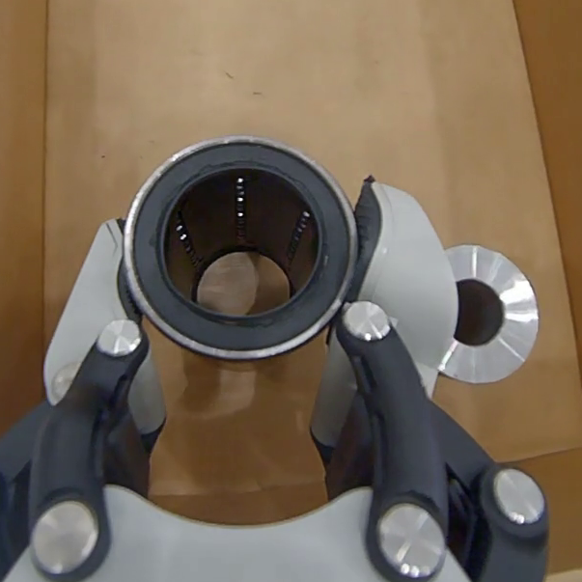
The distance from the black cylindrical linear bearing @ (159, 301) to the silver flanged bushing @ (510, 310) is 9.6 centimeters.
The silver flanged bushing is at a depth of 12.7 centimeters.
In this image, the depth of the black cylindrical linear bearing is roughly 10.0 centimeters.
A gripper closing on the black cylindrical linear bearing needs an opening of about 5.1 centimeters.
